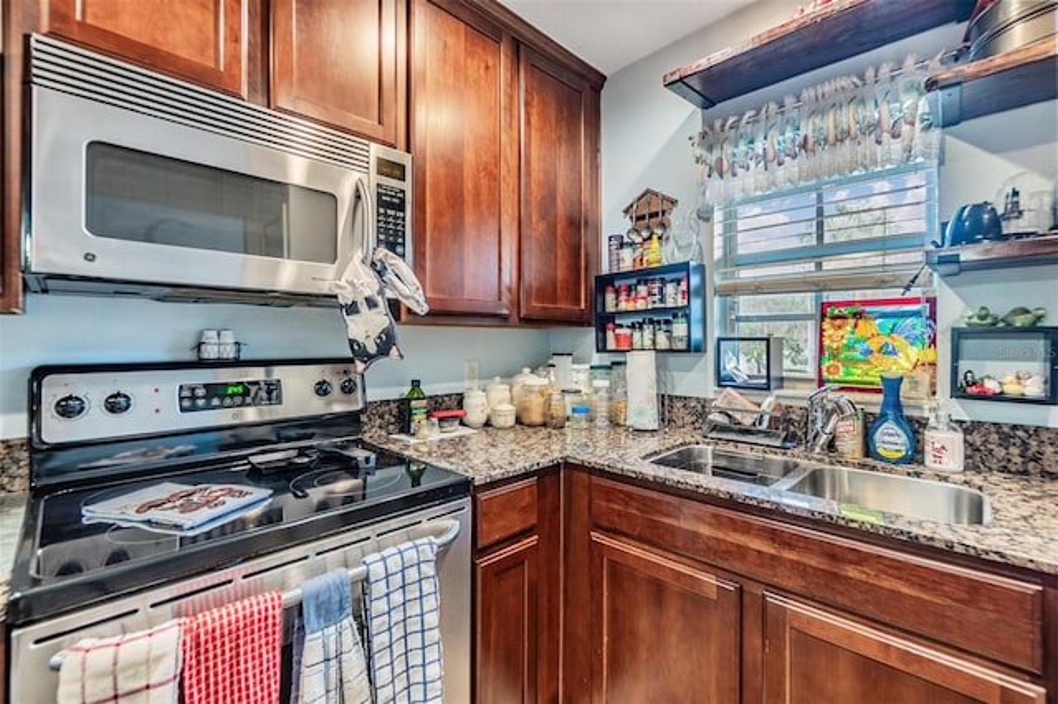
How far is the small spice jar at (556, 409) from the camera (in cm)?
201.0
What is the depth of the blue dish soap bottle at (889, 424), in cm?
143.5
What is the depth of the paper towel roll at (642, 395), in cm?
186.5
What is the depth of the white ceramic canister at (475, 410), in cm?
195.5
